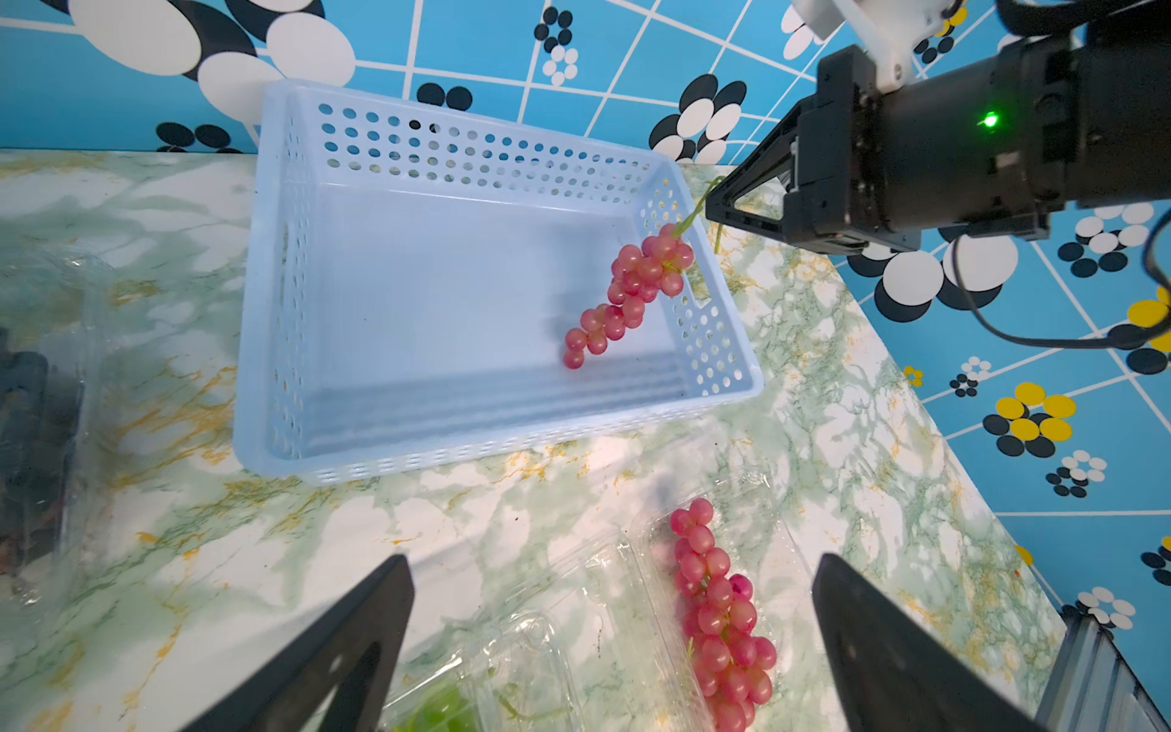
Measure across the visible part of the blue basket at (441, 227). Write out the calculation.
True size ≈ 34.7 cm
Opposite edges: (246, 275), (741, 324)
Apparent size = sqrt((741 - 246)^2 + (324 - 275)^2) = 497 px
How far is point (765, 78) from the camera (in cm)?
56.3
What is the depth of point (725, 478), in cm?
38.9
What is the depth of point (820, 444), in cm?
46.3
